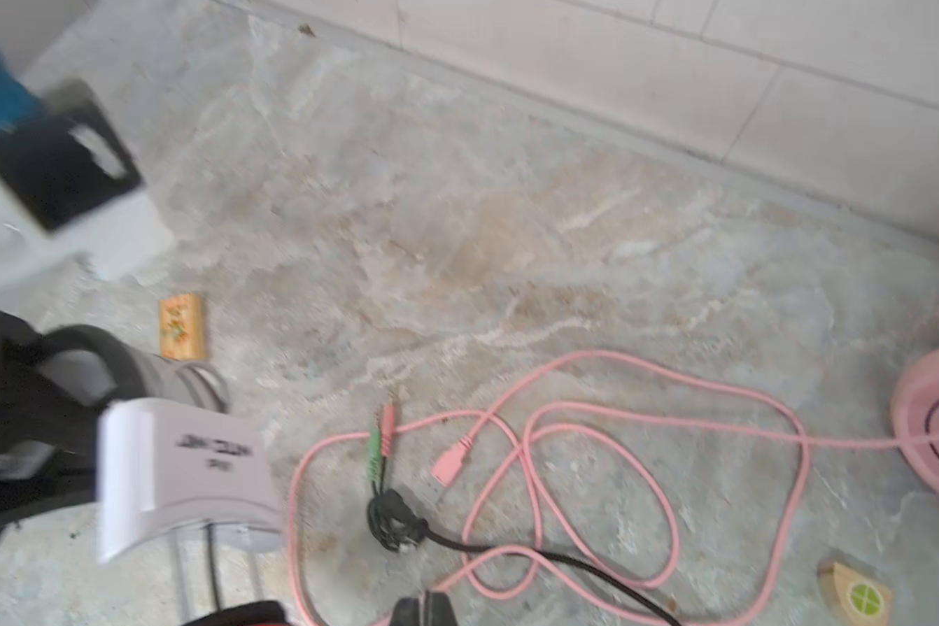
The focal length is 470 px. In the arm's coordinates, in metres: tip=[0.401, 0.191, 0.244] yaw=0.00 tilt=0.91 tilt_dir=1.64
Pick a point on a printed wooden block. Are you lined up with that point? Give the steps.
Printed wooden block: at (180, 310)
Going straight down, the gripper lands at: (448, 602)
Gap right in the picture ≈ -0.207 m
Gap up in the picture ≈ 0.198 m
Picture right, in the arm's axes = (cos(yaw), sin(yaw)) = (cos(0.00), sin(0.00)) = (1.000, 0.000)
Picture up, in the arm's axes = (-sin(yaw), cos(yaw)) = (0.000, 1.000)
Move = gap right * picture right + gap up * picture up = -0.207 * (1.000, 0.000) + 0.198 * (0.000, 1.000) = (-0.207, 0.198) m
Goal = tip + move = (0.401, 0.191) + (-0.207, 0.198) = (0.194, 0.389) m
Length of the move = sqrt((-0.207)^2 + 0.198^2) = 0.286 m
Lined up (within 0.02 m)? 0.286 >= 0.02, so no
